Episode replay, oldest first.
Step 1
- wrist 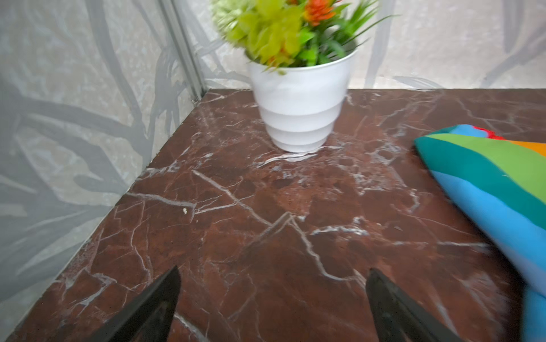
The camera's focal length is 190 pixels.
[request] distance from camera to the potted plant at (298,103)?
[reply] 20.2 cm
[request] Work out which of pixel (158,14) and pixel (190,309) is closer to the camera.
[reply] pixel (190,309)
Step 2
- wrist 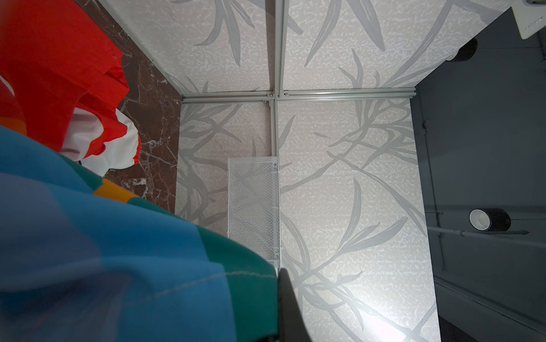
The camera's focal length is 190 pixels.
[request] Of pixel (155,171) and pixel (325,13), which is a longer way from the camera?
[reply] pixel (155,171)
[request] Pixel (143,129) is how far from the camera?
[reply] 52.2 cm
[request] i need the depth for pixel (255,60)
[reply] 63.1 cm
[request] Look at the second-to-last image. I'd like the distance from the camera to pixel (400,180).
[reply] 22.8 cm
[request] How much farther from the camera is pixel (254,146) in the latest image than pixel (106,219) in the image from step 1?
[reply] 56.0 cm
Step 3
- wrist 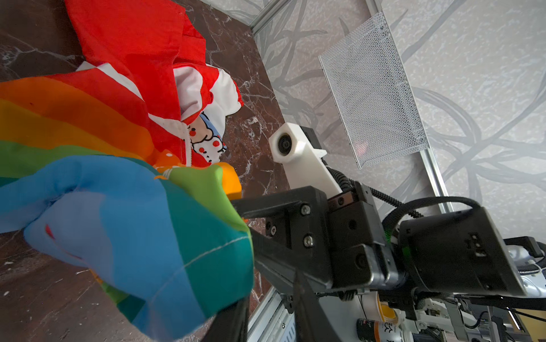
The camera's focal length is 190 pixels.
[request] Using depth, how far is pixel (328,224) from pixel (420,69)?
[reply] 63.0 cm
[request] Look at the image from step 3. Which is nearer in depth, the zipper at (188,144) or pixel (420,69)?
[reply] the zipper at (188,144)
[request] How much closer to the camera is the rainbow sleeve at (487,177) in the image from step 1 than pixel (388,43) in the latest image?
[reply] 34.4 cm
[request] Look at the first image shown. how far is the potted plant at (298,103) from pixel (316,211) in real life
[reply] 11.1 cm
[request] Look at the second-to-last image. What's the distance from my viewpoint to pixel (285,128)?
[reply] 80.2 cm
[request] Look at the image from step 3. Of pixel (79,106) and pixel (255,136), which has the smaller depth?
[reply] pixel (79,106)
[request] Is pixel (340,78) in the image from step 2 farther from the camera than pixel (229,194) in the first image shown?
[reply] yes
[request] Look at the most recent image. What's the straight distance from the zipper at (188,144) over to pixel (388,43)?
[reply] 57.2 cm
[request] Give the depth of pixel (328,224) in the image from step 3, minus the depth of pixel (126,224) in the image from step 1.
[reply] -8.1 cm
